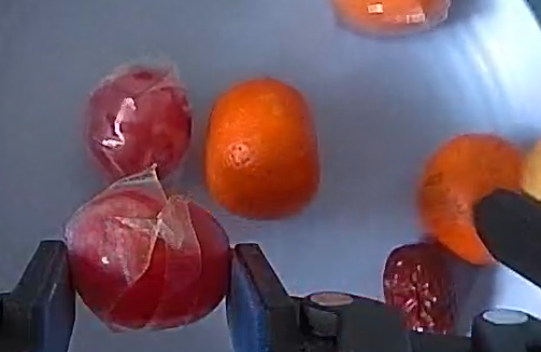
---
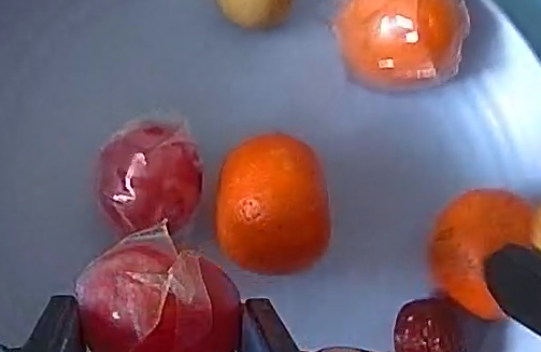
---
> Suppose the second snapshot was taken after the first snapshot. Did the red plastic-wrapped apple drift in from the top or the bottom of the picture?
The top
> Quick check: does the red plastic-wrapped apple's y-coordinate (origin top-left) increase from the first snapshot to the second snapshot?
Yes
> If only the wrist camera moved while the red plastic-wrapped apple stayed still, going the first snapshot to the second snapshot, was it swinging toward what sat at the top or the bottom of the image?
The top
